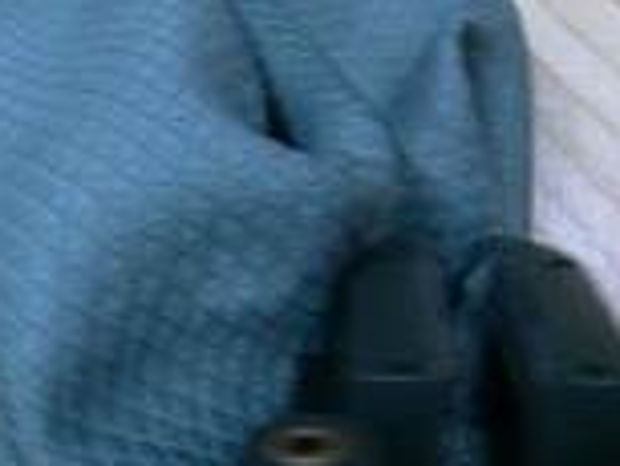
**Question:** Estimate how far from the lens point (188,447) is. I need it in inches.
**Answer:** ~3.6 inches

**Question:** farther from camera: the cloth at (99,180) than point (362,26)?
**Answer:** no

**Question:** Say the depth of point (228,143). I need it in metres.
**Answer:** ~0.093 metres

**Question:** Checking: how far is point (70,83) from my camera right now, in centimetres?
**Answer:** ~10.5 centimetres

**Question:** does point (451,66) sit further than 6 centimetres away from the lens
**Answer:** yes

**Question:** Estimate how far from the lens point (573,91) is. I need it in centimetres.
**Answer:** ~12.9 centimetres

